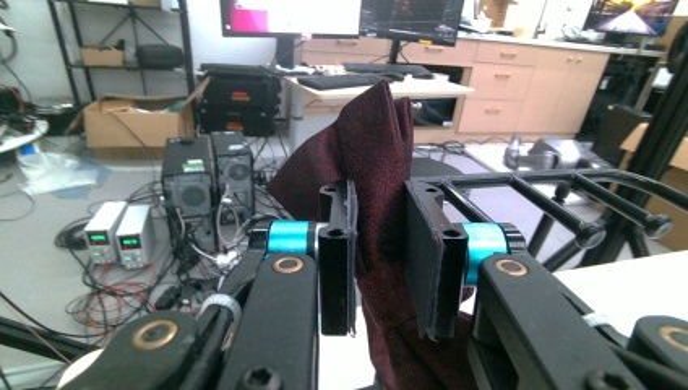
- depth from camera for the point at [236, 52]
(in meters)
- 2.573 meters.
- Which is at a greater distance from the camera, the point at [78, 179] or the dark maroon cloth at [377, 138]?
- The point at [78, 179].
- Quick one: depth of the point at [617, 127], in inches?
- 106.7 inches.
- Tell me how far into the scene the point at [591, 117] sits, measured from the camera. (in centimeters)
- 325.5 centimeters.
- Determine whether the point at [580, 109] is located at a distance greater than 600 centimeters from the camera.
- No.
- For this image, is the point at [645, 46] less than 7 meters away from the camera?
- Yes.
